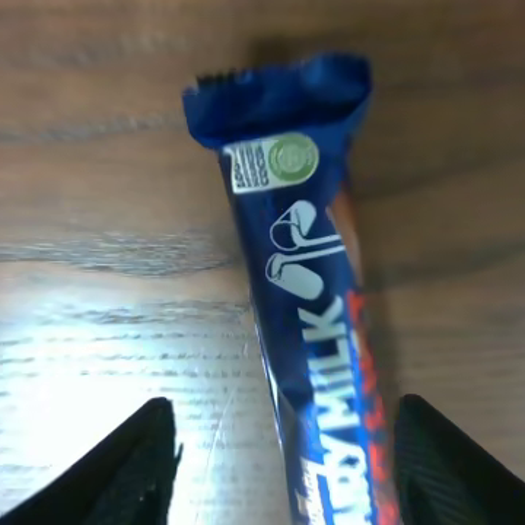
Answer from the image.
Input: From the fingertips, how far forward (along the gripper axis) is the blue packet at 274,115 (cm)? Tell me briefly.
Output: 2.5 cm.
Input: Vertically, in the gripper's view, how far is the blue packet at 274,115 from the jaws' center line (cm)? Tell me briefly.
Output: Shift 5.8 cm up to line up.
